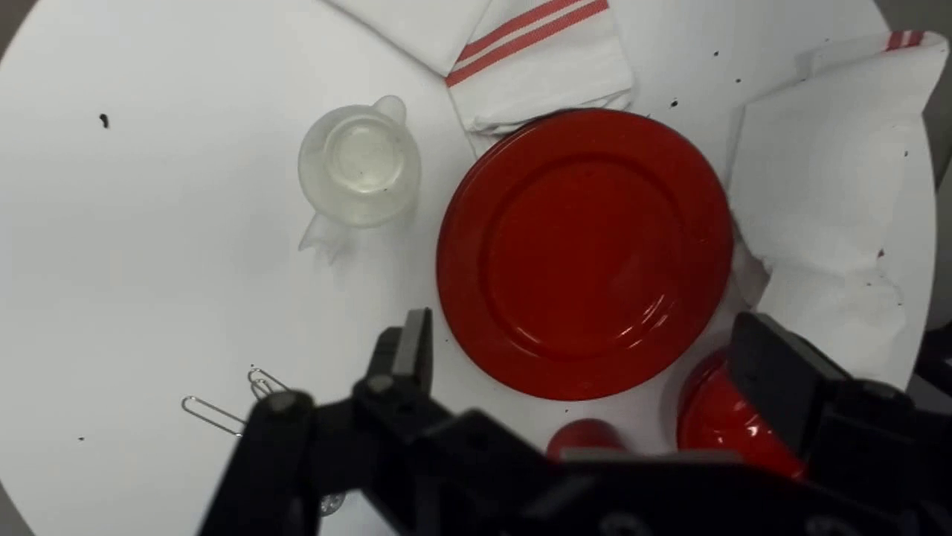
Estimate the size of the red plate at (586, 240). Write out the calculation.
True size ≈ 25.6 cm
Opposite edges: (437, 254), (730, 254)
Size in pixels = 730 − 437 = 293 px
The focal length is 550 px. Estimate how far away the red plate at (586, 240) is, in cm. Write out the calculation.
Distance = focal length × true size ÷ size in pixels = 550 × 25.6 ÷ 293 = 48.1 cm
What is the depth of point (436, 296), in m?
0.483
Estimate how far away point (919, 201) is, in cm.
51.6
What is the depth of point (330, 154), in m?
0.437
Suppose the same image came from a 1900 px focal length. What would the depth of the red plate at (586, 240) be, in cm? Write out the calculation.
Distance = focal length × true size ÷ size in pixels = 1900 × 25.6 ÷ 293 = 166.0 cm
